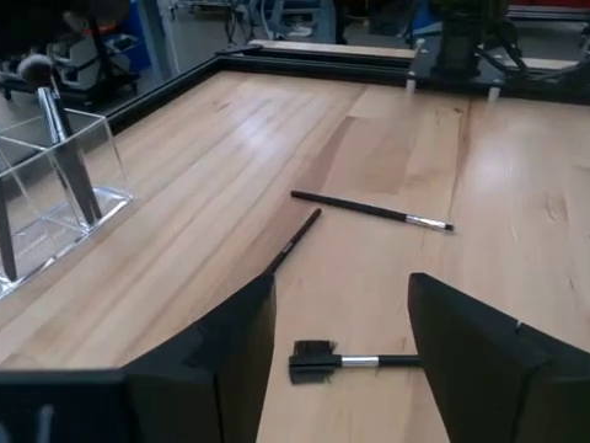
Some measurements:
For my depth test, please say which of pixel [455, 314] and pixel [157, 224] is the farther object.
pixel [157, 224]
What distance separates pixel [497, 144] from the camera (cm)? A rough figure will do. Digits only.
41
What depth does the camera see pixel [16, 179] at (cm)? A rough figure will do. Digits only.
28
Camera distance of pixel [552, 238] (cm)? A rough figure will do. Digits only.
30
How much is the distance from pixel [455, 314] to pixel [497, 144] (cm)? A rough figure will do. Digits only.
40
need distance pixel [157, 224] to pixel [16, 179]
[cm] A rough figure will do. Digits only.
10
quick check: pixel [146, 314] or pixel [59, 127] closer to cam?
pixel [146, 314]
